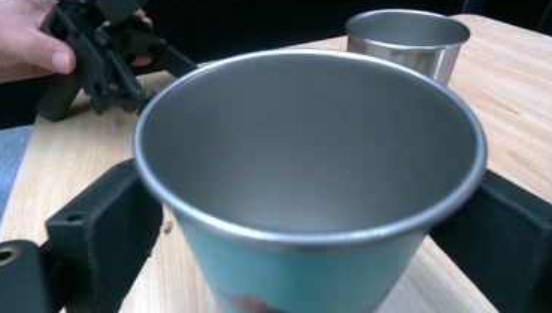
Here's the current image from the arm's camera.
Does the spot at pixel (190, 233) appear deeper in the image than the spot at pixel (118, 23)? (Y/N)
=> N
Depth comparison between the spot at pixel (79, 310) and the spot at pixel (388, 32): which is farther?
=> I think the spot at pixel (388, 32).
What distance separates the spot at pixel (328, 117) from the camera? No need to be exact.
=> I'd say 12 centimeters.
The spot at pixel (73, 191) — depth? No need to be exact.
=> Approximately 22 centimeters.
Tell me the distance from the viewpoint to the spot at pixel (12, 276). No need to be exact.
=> It's 5 centimeters away.
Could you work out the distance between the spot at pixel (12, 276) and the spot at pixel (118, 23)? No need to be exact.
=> Approximately 24 centimeters.
